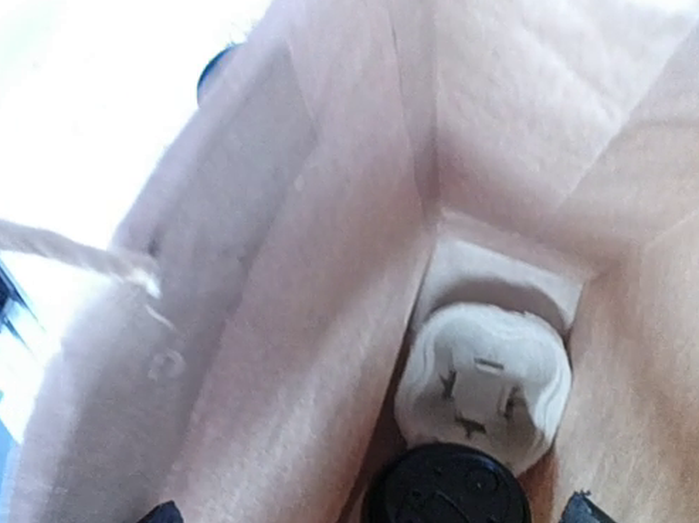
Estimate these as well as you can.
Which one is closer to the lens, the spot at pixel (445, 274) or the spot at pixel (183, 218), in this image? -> spot at pixel (183, 218)
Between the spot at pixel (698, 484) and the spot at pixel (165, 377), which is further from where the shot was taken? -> spot at pixel (698, 484)
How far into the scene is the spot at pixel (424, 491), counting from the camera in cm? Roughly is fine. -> 20
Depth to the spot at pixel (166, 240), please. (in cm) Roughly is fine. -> 7
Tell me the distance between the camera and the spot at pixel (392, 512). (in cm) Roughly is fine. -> 20
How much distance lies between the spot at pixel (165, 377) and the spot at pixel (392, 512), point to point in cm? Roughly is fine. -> 16
